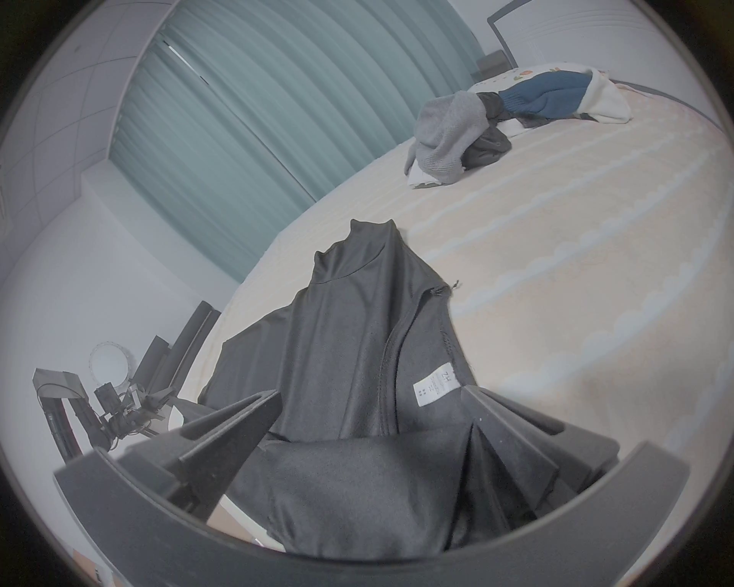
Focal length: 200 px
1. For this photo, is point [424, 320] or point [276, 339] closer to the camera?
point [424, 320]
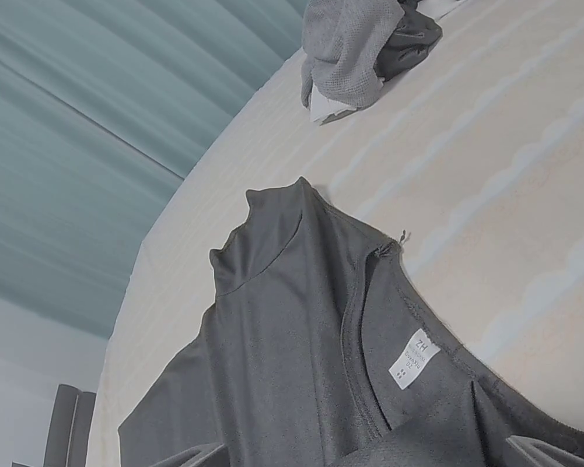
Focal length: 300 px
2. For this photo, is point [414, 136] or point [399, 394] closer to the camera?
point [399, 394]
